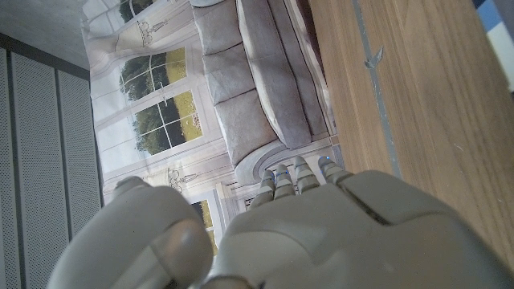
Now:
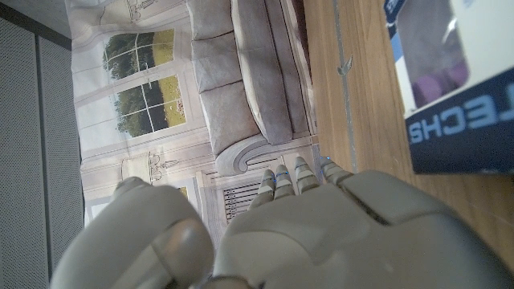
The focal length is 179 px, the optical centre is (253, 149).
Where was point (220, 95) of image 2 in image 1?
[234, 105]
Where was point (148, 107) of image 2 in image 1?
[165, 124]
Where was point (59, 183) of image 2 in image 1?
[80, 207]
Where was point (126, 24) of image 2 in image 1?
[139, 48]
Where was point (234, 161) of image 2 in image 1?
[254, 170]
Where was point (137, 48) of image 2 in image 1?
[151, 69]
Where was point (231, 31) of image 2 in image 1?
[240, 42]
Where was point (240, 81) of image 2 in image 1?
[253, 89]
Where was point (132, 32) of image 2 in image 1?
[146, 54]
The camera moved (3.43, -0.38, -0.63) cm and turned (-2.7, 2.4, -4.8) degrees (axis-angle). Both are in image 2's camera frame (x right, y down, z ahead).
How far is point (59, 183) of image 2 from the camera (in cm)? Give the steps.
In image 1: (80, 207)
Lens distortion: small
With the camera's turn undone = (80, 207) rotated by (2.7, -2.4, 4.8) degrees = (63, 185)
Shift in x = 63 - 59 = 4 px, too small to triangulate
Depth ~ 112.4 cm
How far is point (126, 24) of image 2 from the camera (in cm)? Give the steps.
In image 1: (139, 48)
Lens distortion: small, but non-square pixels can throw off triangulation
Depth ~ 67.4 cm
